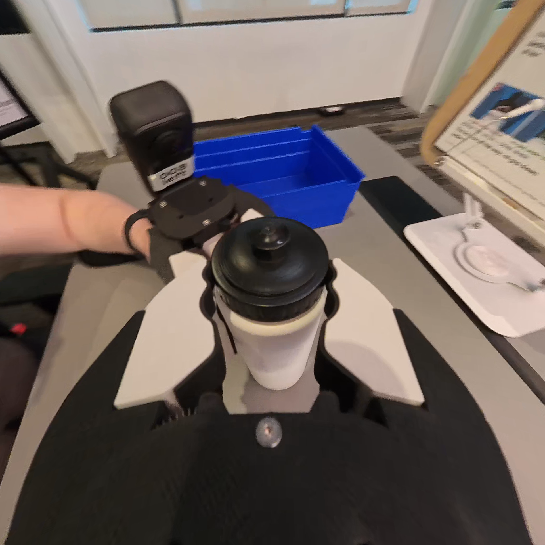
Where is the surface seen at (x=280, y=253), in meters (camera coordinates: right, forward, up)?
(0.004, 0.114, 0.010)

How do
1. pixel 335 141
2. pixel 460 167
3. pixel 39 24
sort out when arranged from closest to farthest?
pixel 460 167 → pixel 335 141 → pixel 39 24

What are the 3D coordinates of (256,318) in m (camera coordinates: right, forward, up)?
(-0.008, 0.121, -0.024)

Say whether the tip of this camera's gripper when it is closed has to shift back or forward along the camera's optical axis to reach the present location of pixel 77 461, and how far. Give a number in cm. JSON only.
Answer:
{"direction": "back", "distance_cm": 9.6}

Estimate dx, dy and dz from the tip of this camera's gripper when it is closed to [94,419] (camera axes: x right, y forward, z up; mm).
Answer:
(-42, -89, -42)

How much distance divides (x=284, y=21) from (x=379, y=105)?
1.459 metres

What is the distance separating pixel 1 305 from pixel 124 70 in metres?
2.516

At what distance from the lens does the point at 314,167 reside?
1.682 ft

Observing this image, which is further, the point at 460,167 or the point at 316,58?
the point at 316,58

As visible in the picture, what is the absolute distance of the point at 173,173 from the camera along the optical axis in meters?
0.188

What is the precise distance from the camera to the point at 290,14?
2.098m

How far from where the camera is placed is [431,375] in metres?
0.066

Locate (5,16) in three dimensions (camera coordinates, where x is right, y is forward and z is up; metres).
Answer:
(-0.930, 0.797, 0.894)

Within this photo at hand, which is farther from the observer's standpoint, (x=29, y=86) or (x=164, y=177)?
(x=29, y=86)

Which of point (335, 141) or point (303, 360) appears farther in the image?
point (335, 141)

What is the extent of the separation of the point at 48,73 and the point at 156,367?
286.3 centimetres

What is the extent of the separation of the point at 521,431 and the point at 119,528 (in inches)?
14.95

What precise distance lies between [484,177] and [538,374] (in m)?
0.249

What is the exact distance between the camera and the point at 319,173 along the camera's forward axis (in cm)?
50.2

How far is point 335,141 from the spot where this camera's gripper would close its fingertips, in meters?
0.657

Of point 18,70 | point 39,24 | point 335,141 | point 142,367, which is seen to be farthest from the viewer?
point 18,70

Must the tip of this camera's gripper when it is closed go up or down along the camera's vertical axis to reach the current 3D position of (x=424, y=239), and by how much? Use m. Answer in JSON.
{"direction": "up", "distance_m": 0.053}

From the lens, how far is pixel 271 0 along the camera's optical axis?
2001mm

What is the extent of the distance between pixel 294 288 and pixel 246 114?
9.920 ft

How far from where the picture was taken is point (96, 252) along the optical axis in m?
0.393

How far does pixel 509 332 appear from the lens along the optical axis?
1.007 feet

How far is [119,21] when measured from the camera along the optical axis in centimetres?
183.4
